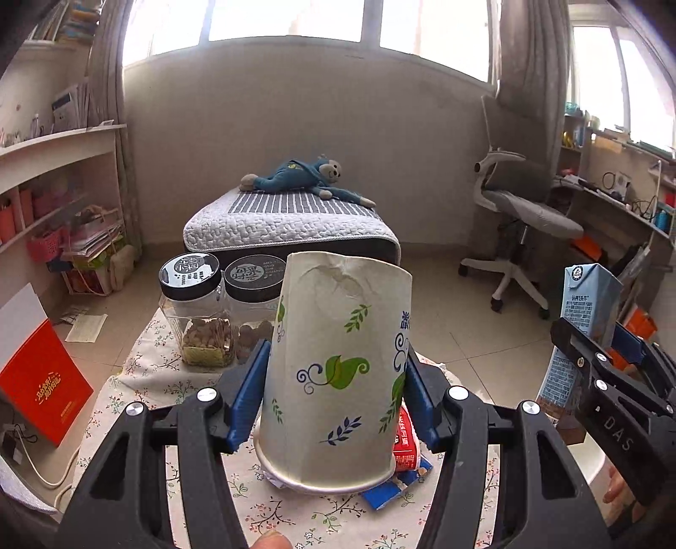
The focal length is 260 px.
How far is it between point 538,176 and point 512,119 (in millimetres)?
336

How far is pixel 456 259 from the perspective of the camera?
1448 mm

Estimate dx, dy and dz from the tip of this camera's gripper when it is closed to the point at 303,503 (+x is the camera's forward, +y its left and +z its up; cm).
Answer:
(8.6, 3.4, -22.3)

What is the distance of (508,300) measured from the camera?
1109 mm

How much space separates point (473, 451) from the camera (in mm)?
51

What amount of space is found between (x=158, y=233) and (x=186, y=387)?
3.730ft

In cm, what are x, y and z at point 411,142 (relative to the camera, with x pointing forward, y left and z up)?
(110.3, -38.4, 66.8)

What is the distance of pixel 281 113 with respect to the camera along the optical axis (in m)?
0.96

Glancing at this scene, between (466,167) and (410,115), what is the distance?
0.43 meters

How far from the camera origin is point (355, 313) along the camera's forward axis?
0.09 m

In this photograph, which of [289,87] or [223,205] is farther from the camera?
[289,87]

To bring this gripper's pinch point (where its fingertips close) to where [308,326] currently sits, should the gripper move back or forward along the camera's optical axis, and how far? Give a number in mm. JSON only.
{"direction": "back", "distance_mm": 41}

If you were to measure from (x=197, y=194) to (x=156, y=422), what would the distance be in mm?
1262

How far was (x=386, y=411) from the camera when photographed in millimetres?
87

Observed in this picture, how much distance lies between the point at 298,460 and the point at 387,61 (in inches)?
53.85

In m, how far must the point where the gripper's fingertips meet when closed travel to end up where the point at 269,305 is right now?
0.22

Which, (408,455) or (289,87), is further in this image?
(289,87)

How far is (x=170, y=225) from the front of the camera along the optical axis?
1.13 m

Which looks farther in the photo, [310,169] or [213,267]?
[310,169]

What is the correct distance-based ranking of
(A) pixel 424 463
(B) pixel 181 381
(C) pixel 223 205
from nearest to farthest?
(A) pixel 424 463 → (B) pixel 181 381 → (C) pixel 223 205

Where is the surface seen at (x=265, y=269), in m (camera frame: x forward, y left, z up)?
(0.355, 0.093, 0.015)

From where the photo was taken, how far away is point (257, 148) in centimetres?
102.9

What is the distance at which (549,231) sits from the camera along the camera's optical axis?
30.06 inches

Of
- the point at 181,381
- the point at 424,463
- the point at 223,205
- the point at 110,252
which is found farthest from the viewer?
the point at 110,252

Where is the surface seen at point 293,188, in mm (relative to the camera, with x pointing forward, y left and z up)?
(874, 140, 323)

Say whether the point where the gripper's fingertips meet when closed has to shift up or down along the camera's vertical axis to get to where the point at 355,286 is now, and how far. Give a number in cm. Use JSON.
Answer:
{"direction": "up", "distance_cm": 3.2}

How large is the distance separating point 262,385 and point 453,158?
1.43m
